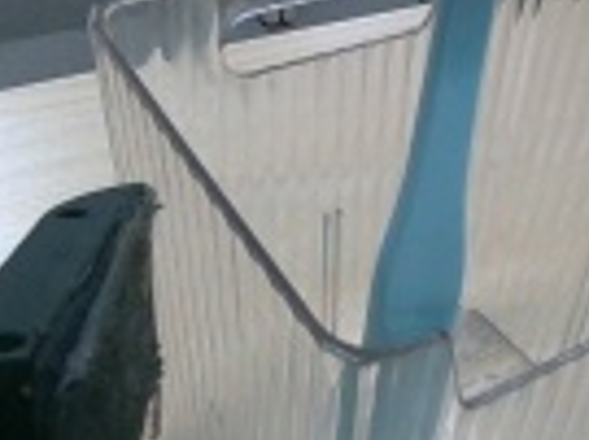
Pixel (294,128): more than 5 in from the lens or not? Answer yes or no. yes
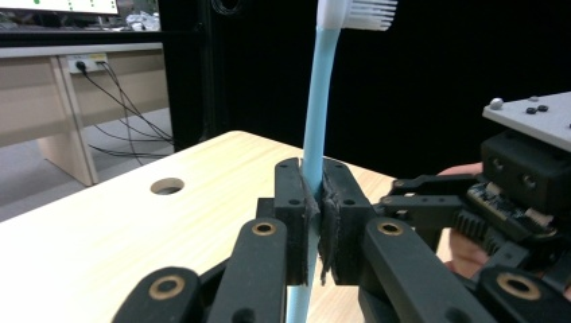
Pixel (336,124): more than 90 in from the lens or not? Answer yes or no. no
